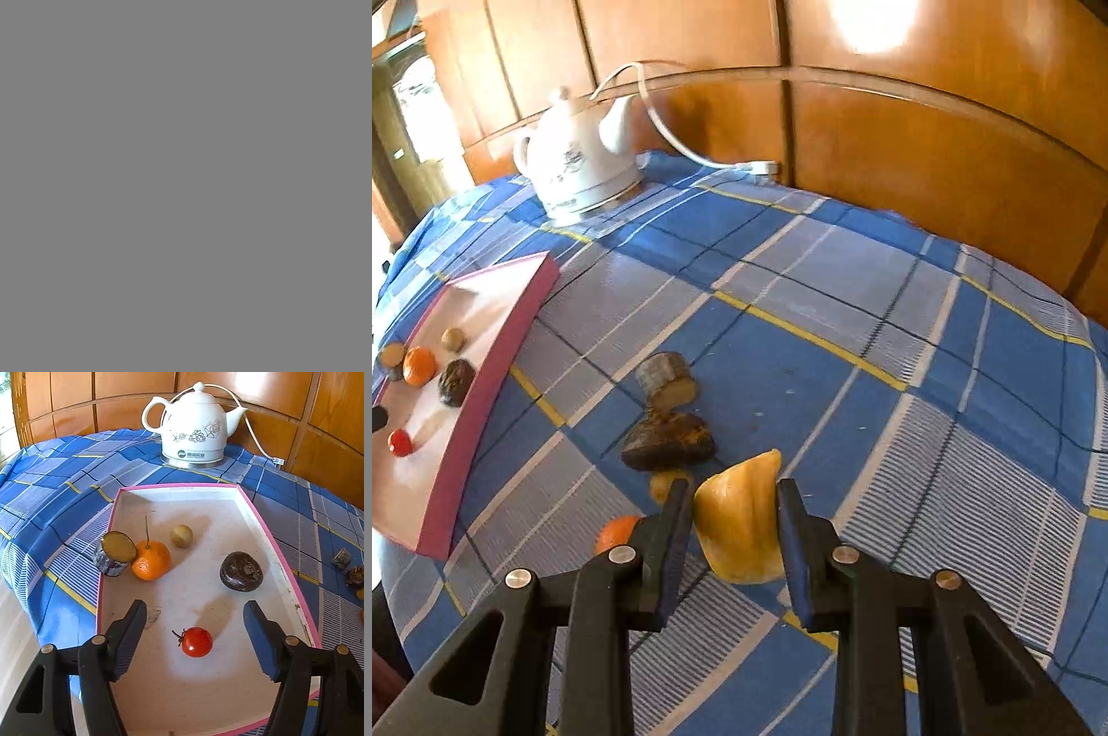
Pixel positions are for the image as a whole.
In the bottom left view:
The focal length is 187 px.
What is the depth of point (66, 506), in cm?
22.8
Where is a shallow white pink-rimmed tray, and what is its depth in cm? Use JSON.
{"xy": [206, 532], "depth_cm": 24.4}
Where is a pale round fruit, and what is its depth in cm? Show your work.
Position in the image: (181, 536)
Opposite edges: (169, 536), (193, 536)
Apparent size = 193 − 169 = 24 px
Actual size ≈ 2.6 cm
Distance = focal length × actual size ÷ apparent size = 187 × 2.6 ÷ 24 = 20.3 cm
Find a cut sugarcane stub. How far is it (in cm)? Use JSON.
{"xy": [115, 553], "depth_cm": 15.0}
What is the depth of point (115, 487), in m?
0.300
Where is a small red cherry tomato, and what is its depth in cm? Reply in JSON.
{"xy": [196, 641], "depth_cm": 13.3}
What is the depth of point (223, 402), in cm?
39.8
